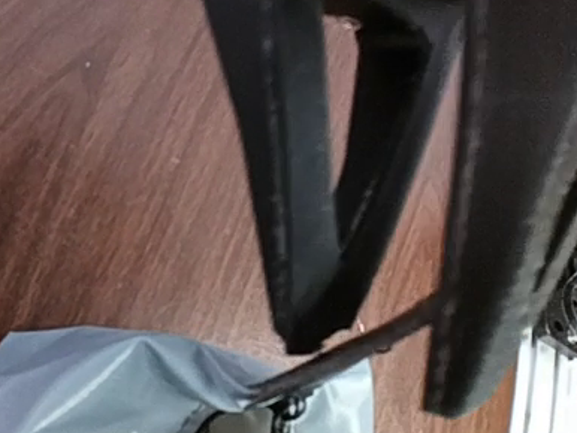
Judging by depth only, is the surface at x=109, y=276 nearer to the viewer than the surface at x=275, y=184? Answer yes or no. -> No.
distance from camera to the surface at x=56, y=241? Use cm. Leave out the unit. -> 16.3
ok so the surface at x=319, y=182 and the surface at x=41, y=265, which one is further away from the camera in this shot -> surface at x=41, y=265
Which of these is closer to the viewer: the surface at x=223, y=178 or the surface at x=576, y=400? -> surface at x=223, y=178
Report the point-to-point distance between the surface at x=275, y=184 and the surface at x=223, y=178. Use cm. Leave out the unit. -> 14.4
